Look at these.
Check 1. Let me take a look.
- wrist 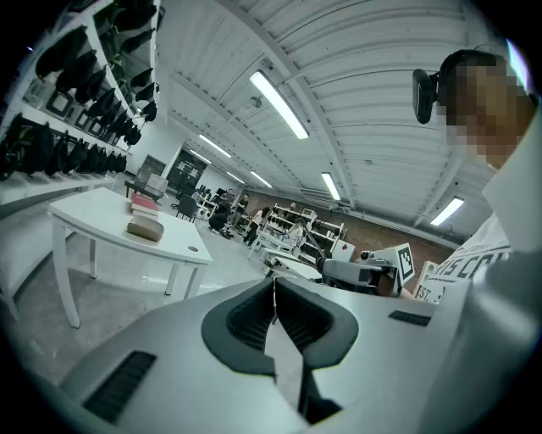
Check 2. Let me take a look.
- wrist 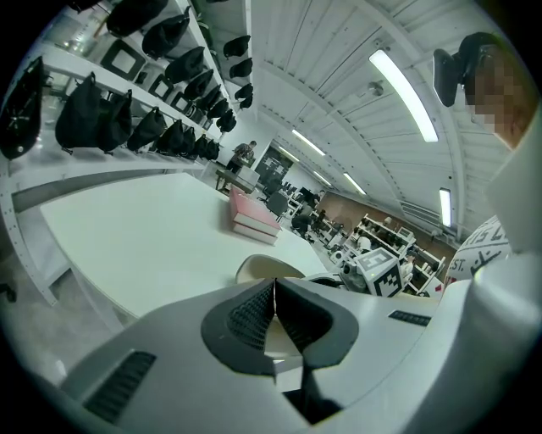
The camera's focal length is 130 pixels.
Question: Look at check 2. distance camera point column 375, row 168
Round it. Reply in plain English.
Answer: Along the camera's viewing axis, point column 375, row 168 is 2.8 m out.

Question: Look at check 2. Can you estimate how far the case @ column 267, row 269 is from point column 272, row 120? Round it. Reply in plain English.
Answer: Measured point to point, point column 272, row 120 and the case @ column 267, row 269 are 4.7 m apart.

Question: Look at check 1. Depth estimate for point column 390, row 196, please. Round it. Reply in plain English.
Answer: The estimated depth of point column 390, row 196 from the camera is 2.5 m.

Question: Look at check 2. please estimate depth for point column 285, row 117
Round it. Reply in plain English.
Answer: Judging by eye, point column 285, row 117 is 3.4 m from the camera.

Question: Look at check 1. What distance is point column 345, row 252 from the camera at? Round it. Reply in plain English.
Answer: Point column 345, row 252 appears at a camera distance of 3.2 m.

